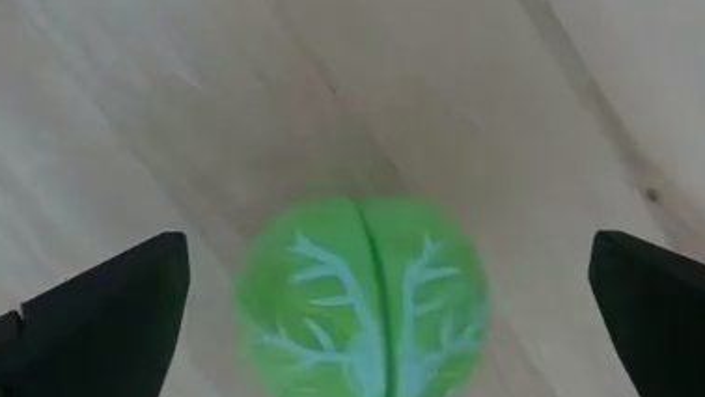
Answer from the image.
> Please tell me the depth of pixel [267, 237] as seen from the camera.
12.2 centimetres.
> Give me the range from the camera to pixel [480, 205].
15.1 centimetres.
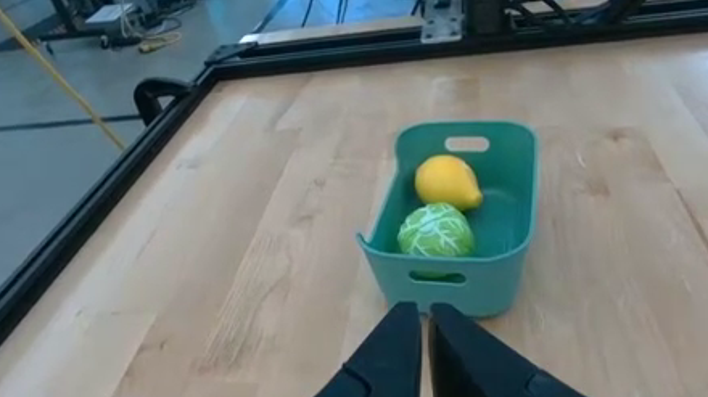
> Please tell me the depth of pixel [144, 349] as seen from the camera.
34.6 centimetres.
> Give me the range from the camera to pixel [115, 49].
393.4 centimetres.
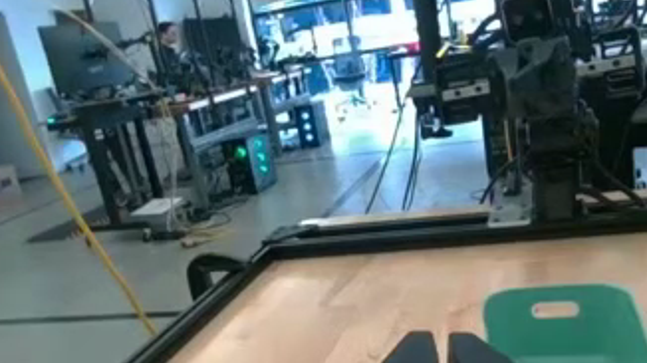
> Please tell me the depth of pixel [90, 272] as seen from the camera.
394.0 centimetres.
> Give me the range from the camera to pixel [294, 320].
63.3 centimetres.
